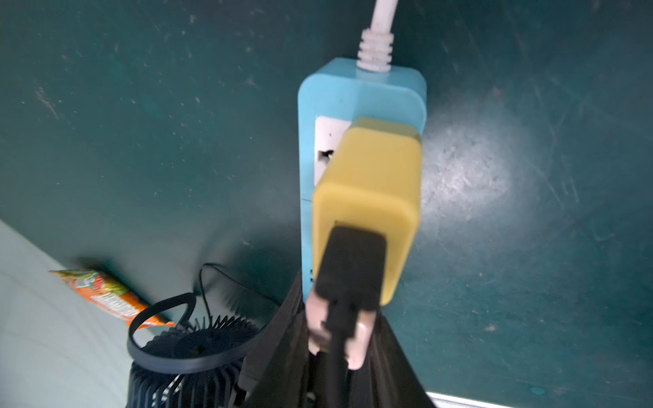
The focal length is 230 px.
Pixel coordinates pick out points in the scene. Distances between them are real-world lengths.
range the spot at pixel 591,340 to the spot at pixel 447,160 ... 16.7 cm
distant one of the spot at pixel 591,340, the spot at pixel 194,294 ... The spot at pixel 194,294
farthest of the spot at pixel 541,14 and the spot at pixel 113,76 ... The spot at pixel 113,76
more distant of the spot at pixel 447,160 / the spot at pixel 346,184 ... The spot at pixel 447,160
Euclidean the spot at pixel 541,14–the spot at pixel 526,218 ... 9.0 cm
